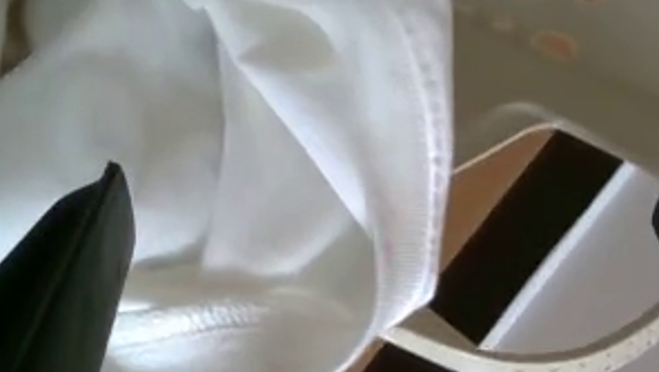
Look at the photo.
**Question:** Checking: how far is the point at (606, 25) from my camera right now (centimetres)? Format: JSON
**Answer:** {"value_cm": 30.4}

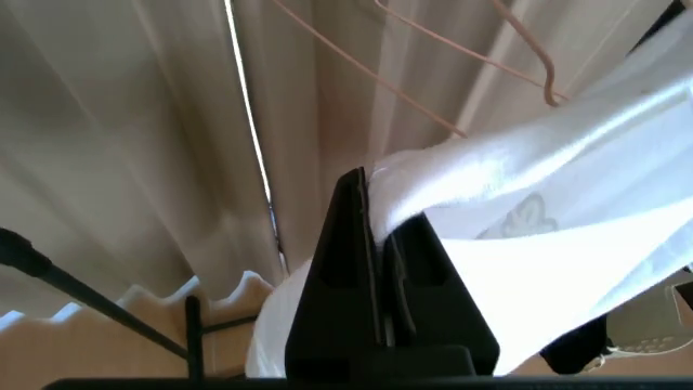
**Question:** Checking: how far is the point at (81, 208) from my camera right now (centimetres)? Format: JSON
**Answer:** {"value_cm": 68.0}

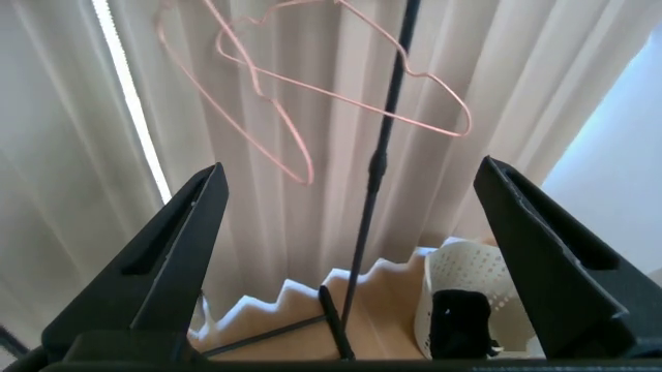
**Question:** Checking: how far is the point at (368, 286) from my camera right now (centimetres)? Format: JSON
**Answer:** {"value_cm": 136.8}

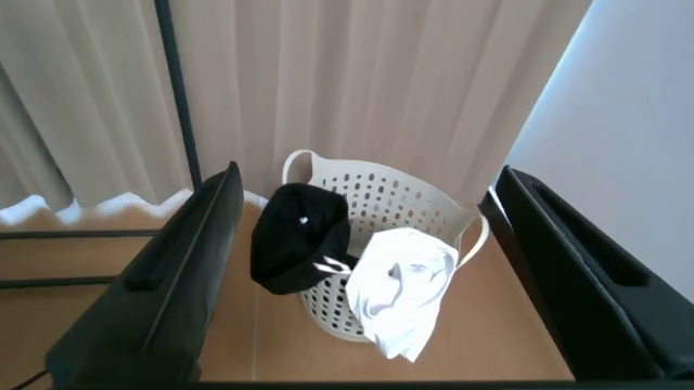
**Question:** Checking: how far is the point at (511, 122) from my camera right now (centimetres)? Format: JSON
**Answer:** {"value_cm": 107.9}

